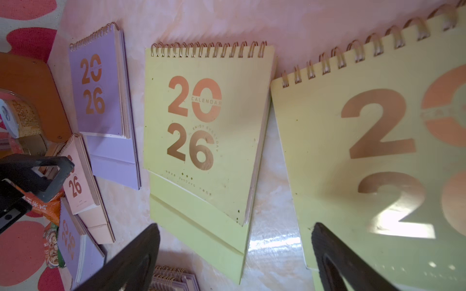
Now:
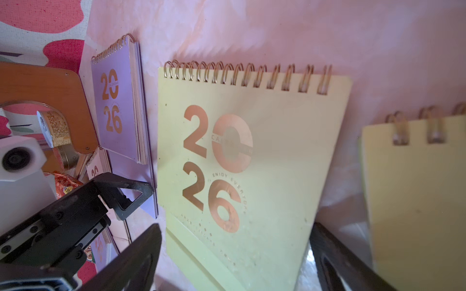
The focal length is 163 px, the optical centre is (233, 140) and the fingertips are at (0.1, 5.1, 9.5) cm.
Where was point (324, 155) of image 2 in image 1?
[262, 95]
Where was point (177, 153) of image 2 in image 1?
[162, 118]
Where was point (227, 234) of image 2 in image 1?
[205, 172]
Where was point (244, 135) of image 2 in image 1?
[216, 92]
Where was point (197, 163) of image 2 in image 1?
[180, 122]
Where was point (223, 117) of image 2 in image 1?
[200, 81]
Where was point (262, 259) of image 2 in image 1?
[230, 180]
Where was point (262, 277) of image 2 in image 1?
[230, 194]
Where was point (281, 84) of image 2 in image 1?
[238, 54]
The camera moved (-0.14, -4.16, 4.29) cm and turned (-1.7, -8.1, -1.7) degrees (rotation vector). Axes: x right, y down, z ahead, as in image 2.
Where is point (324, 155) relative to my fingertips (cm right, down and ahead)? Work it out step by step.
Same point in image 1: (262, 95)
Lens distortion: small, but non-square pixels can throw off triangulation
Depth by eye ≈ 7.7 cm
Right of the camera = (x - centre x) * depth / focal length = (324 - 233) * 7.7 / 163 = 4.3 cm
Down from the camera = (y - centre y) * depth / focal length = (155 - 140) * 7.7 / 163 = 0.7 cm
From the fingertips = (right, down, depth) - fingertips = (4.3, 0.7, 7.7) - (0.1, 5.1, 9.5) = (4.2, -4.4, -1.8) cm
Is that point where the fingertips would close? no
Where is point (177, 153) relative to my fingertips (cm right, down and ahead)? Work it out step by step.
Same point in image 1: (162, 118)
Lens distortion: small
Corrected for the turn = (162, 118) rotated by (1.7, 8.1, 1.7) degrees = (188, 113)
Disparity in y = 113 - 153 = -40 px
Pixels from centre = 113 - 140 = -27 px
Depth = (focal length * move down - pixels from centre * move ahead) / disparity = (163 * (-4.16) - (-27) * 4.29) / (-40) = (-678.08 - (-115.83)) / (-40) = -562.25 / (-40) = 14.1 cm
Right of the camera = (x - centre x) * depth / focal length = (177 - 233) * 14.1 / 163 = -4.8 cm
Down from the camera = (y - centre y) * depth / focal length = (153 - 140) * 14.1 / 163 = 1.1 cm
From the fingertips = (right, down, depth) - fingertips = (-4.8, 1.1, 14.1) - (0.1, 5.1, 9.5) = (-4.9, -4.0, 4.6) cm
Is that point where the fingertips would close? no
